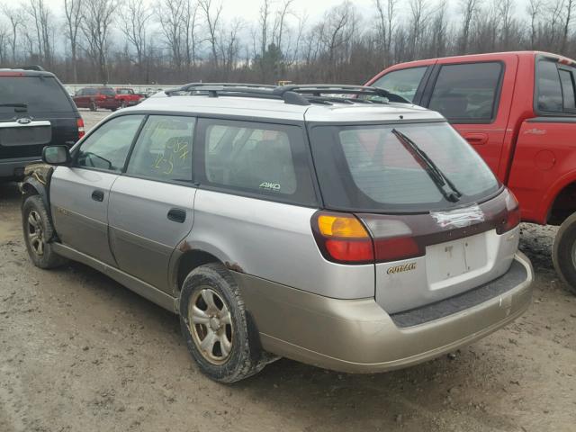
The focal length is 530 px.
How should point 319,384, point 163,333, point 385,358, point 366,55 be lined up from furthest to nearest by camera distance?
point 366,55 > point 163,333 > point 319,384 > point 385,358

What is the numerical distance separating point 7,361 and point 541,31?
6990 centimetres

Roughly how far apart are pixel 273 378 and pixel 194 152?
1530 millimetres

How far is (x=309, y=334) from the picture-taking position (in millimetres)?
2625

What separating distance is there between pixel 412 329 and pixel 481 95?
3456mm

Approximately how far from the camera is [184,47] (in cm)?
7650

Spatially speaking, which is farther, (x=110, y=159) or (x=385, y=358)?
(x=110, y=159)

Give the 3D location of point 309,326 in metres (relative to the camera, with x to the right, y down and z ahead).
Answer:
(0.10, 0.54, 2.61)

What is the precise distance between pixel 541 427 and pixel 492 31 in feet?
232

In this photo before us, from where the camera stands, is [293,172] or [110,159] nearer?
[293,172]

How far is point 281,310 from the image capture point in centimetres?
272

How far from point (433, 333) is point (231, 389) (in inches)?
51.3

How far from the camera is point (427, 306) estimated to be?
2.73 metres

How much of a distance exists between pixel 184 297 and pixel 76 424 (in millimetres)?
915

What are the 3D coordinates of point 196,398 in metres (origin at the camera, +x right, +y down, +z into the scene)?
(-0.54, 1.07, 3.11)

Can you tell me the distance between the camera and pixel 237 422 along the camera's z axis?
9.54ft

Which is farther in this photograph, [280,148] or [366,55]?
[366,55]

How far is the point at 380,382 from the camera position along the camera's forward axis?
3.33 metres

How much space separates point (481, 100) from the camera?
5.23 metres

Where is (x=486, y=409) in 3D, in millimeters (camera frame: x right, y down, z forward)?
(1143, 1112, 3053)

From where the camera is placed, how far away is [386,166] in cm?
282

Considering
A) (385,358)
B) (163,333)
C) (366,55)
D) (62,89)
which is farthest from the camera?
(366,55)

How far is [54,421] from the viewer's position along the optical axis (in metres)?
2.86
